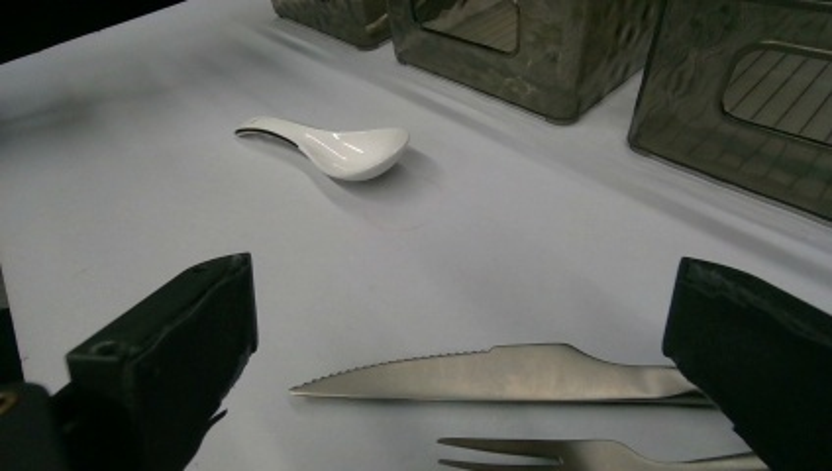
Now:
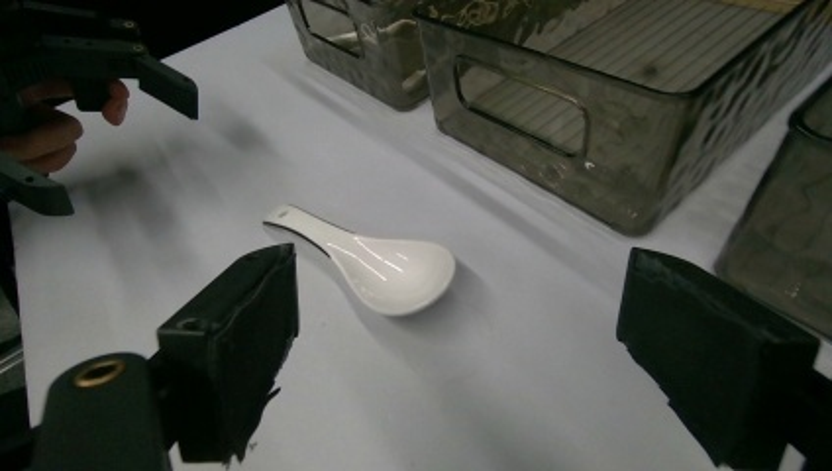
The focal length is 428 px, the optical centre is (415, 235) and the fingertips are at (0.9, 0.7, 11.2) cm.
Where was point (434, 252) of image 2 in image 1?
[394, 134]
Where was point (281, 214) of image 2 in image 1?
[253, 121]
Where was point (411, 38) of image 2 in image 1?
out of view
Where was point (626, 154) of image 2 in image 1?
[551, 44]
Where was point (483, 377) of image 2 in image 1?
[434, 225]
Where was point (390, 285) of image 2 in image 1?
[350, 161]
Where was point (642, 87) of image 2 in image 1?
out of view
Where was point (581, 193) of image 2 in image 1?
[519, 90]
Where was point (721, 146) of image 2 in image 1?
[632, 51]
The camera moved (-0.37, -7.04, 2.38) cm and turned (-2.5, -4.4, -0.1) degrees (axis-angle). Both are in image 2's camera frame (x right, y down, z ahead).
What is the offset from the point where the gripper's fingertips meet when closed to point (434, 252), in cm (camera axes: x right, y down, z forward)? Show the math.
Same point in image 1: (394, 134)
Lens distortion: small
Corrected for the turn = (394, 134) rotated by (2.5, 4.4, 0.1) degrees = (427, 114)
Disparity in y = 114 − 252 = -138 px
Pixels from centre = 114 − 235 = -121 px
Depth = (focal length × move down − pixels from centre × move ahead) ÷ disparity = (428 × (-7.04) − (-121) × 2.38) ÷ (-138) = (-3013.12 − (-287.98)) ÷ (-138) = -2725.14 ÷ (-138) = 19.7 cm
Right of the camera = (x − centre x) × depth ÷ focal length = (434 − 415) × 19.7 ÷ 428 = 0.9 cm
Down from the camera = (y − centre y) × depth ÷ focal length = (252 − 235) × 19.7 ÷ 428 = 0.8 cm
From the fingertips = (right, down, depth) − fingertips = (0.9, 0.8, 19.7) − (0.9, 0.7, 11.2) = (0.0, 0.1, 8.5) cm
Between the fingers? no
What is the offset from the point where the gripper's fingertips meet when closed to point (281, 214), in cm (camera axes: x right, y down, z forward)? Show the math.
Same point in image 1: (253, 121)
Lens distortion: small
Corrected for the turn = (253, 121) rotated by (2.5, 4.4, 0.1) degrees = (288, 104)
Disparity in y = 104 − 214 = -110 px
Pixels from centre = 104 − 235 = -131 px
Depth = (focal length × move down − pixels from centre × move ahead) ÷ disparity = (428 × (-7.04) − (-131) × 2.38) ÷ (-110) = (-3013.12 − (-311.78)) ÷ (-110) = -2701.34 ÷ (-110) = 24.6 cm
Right of the camera = (x − centre x) × depth ÷ focal length = (281 − 415) × 24.6 ÷ 428 = -7.7 cm
Down from the camera = (y − centre y) × depth ÷ focal length = (214 − 235) × 24.6 ÷ 428 = -1.2 cm
From the fingertips = (right, down, depth) − fingertips = (-7.7, -1.2, 24.6) − (0.9, 0.7, 11.2) = (-8.6, -1.9, 13.4) cm
Between the fingers? no
